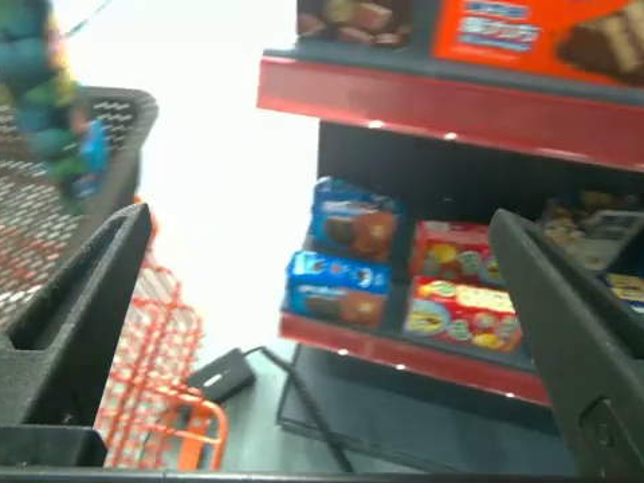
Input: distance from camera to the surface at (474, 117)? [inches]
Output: about 10.8 in
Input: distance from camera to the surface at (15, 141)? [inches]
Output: about 17.0 in
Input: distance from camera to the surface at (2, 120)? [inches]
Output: about 16.5 in
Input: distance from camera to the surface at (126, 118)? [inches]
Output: about 15.8 in
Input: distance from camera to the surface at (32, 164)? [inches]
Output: about 17.3 in
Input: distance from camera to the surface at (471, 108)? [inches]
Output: about 10.9 in
